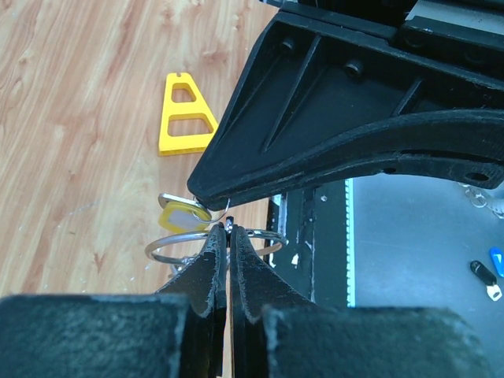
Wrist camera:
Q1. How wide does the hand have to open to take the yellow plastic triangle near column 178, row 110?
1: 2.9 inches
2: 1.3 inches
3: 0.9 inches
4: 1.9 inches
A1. 1

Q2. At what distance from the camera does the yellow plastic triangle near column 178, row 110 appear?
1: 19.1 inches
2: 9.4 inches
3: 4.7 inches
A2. 1

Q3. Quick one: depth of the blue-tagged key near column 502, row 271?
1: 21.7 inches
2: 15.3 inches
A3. 1

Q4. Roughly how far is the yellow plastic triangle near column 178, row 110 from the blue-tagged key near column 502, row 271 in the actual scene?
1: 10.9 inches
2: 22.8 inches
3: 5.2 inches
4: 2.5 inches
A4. 2

